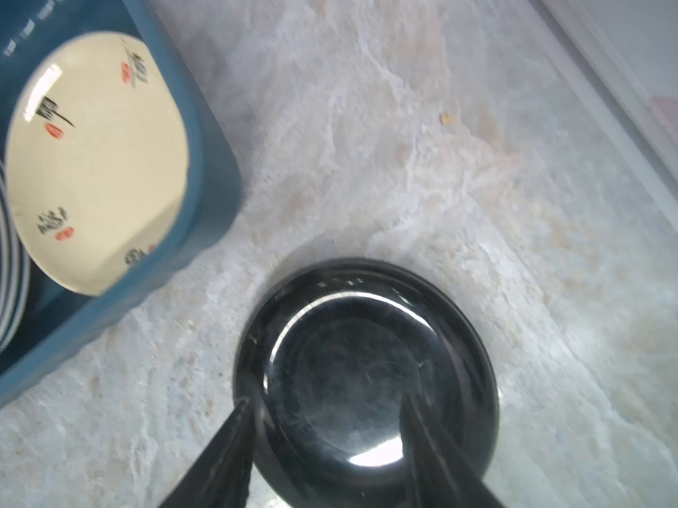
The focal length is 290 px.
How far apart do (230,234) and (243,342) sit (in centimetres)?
7.0

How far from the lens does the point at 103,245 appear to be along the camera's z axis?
192mm

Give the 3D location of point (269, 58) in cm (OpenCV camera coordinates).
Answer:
(-4.7, -12.1, 18.8)

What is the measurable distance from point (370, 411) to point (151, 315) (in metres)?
0.17

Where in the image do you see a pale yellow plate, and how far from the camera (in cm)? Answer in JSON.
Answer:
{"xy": [94, 162], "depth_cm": 19.3}

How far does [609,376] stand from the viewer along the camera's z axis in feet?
0.55

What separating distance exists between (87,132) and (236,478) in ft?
0.77

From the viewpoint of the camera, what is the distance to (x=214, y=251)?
0.661ft

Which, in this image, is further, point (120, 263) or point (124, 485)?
point (124, 485)

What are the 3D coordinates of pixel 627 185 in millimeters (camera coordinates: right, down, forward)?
(158, -35, 165)

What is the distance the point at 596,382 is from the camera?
6.68 inches

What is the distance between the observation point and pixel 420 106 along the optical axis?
0.18 meters

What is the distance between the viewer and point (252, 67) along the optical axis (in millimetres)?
190

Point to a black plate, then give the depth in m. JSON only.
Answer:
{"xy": [359, 374], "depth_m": 0.181}

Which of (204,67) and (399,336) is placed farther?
(204,67)

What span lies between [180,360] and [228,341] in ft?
0.14

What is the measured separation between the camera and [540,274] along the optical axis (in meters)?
0.17

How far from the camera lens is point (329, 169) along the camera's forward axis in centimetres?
18.7

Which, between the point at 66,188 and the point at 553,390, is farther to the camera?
the point at 66,188
